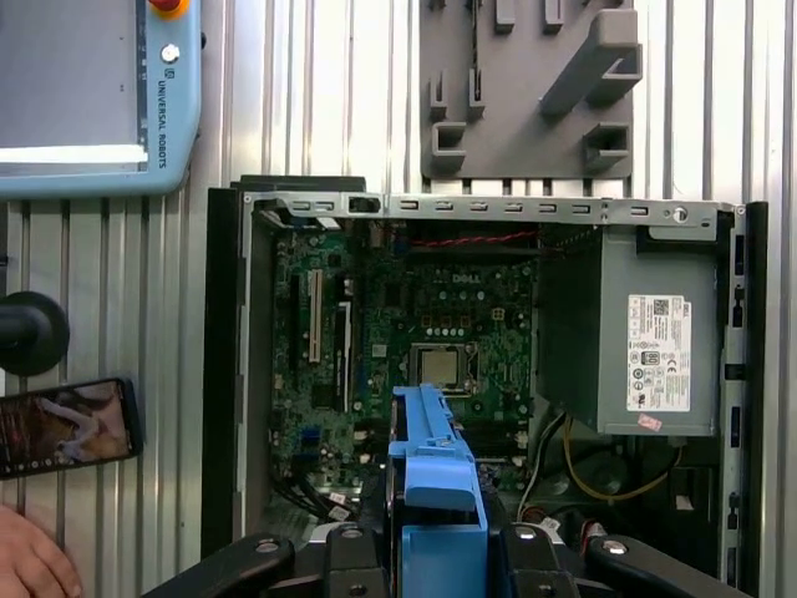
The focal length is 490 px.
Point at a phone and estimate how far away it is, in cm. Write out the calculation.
Location: (70, 426)
Edge pixels: (60, 386), (73, 467)
Size in the image = sqrt((73 - 60)^2 + (467 - 386)^2) = 82 px
Actual size ≈ 8.0 cm
Depth = focal length * actual size / size in the image = 490 * 8.0 / 82 = 47.8 cm
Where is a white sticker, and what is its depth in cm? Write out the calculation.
Location: (660, 318)
Edge pixels: (658, 410), (660, 295)
Size in the image = sqrt((660 - 658)^2 + (410 - 295)^2) = 115 px
Actual size ≈ 7.6 cm
Depth = focal length * actual size / size in the image = 490 * 7.6 / 115 = 32.4 cm
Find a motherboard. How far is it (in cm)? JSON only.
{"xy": [377, 317], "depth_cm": 46.7}
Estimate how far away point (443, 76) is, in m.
0.455
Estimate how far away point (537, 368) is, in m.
0.473
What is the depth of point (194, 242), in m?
0.483
